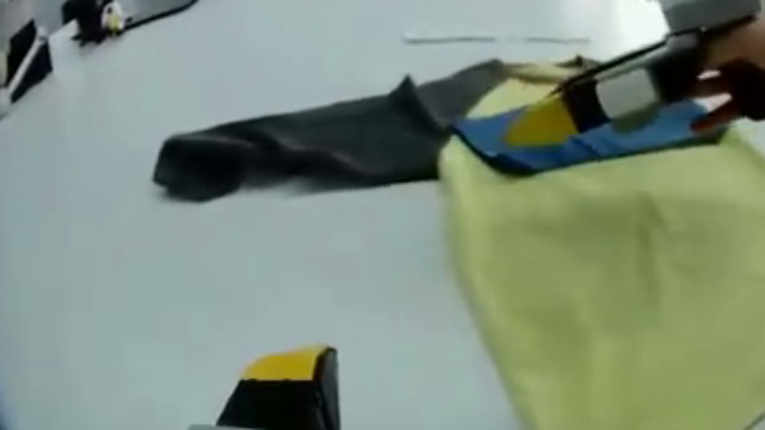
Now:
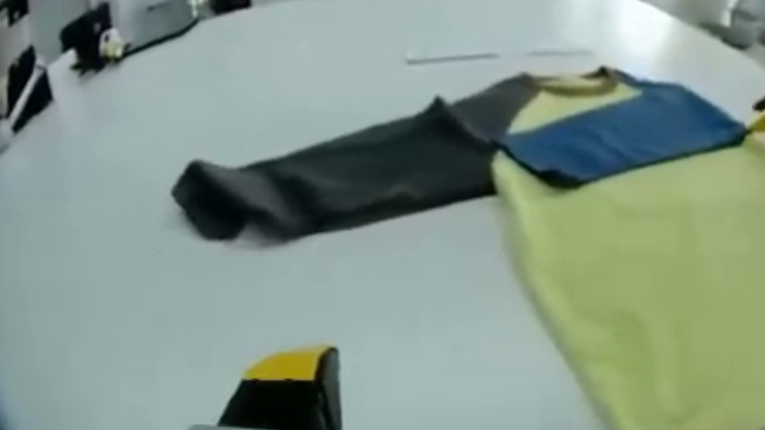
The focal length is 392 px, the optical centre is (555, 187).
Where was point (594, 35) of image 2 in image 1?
[592, 26]
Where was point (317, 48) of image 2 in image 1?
[319, 26]
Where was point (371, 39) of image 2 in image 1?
[372, 19]
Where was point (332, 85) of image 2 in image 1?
[332, 60]
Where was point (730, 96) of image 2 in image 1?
hidden
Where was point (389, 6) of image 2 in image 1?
out of view
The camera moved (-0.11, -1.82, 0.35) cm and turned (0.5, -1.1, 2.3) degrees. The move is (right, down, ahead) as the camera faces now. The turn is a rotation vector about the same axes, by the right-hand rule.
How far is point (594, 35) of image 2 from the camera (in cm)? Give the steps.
Same point in image 1: (592, 26)
Lens distortion: too large to triangulate
Depth ≈ 68.4 cm
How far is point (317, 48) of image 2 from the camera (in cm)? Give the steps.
Same point in image 1: (319, 26)
Lens distortion: too large to triangulate
Depth ≈ 49.7 cm
